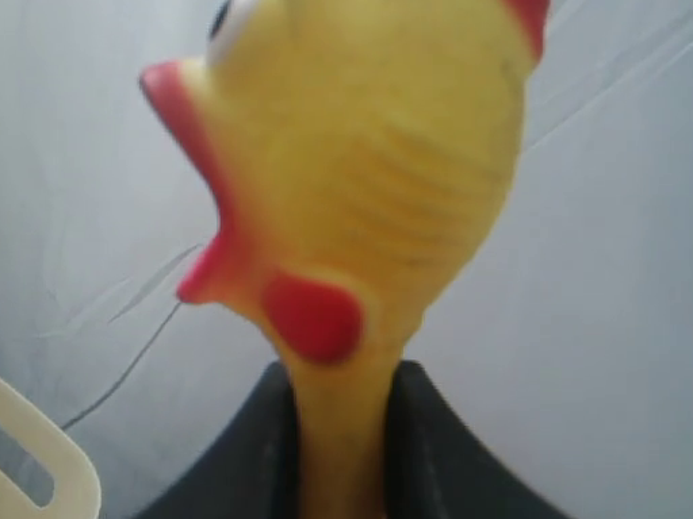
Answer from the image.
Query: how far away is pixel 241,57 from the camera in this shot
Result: 8.4 cm
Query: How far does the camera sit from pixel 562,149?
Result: 41.0 cm
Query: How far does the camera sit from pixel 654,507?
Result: 41.7 cm
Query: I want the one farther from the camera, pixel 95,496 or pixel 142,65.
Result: pixel 142,65
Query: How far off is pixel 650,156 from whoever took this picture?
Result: 38.9 cm
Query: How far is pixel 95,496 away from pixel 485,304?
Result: 26.2 cm
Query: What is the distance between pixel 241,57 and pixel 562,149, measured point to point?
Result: 36.0 cm
